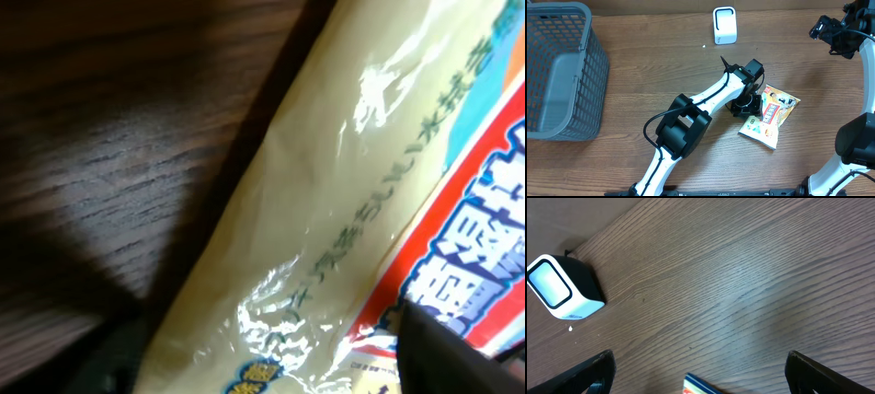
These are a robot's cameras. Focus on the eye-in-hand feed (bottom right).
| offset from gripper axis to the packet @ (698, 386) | 3 millimeters to the left, 206 millimeters down |
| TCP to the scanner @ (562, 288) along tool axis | 232 millimeters |
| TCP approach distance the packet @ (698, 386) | 146 millimeters |
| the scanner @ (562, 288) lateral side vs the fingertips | left |
